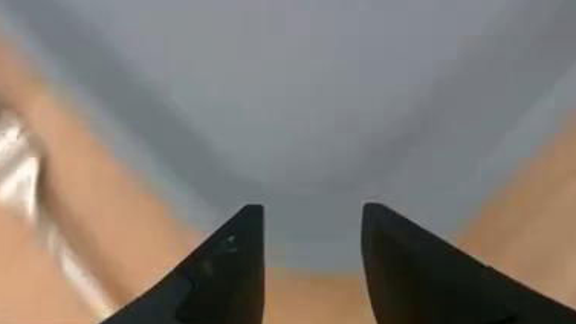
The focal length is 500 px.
**Question:** Please tell me the depth of the spot at column 219, row 141 as seen from the camera. (in inches) Format: JSON
**Answer:** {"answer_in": 7.0}

**Question:** how far is the spot at column 219, row 141 from the spot at column 258, row 139 in real life
(in inches) Format: JSON
**Answer:** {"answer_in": 0.6}

**Question:** From the camera, how far is the spot at column 566, row 219? (in inches) Format: JSON
**Answer:** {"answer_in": 6.7}

**Question:** what depth is the spot at column 537, row 190 at
(in inches) Format: JSON
**Answer:** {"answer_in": 6.7}

**Question:** How much distance separates the camera from the spot at column 258, row 139? (in inches) Format: JSON
**Answer:** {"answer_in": 6.9}

**Question:** the depth at the spot at column 567, row 174? (in inches) Format: JSON
**Answer:** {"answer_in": 6.6}

**Question:** If you stretched a string from the spot at column 323, row 171 straight to the spot at column 567, row 174, how long would it be? (in inches) Format: JSON
**Answer:** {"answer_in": 3.2}

**Question:** I need the actual distance from the spot at column 338, row 243 to the spot at column 566, row 219, not the on-screen one. (in inches) Format: JSON
**Answer:** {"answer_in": 3.0}

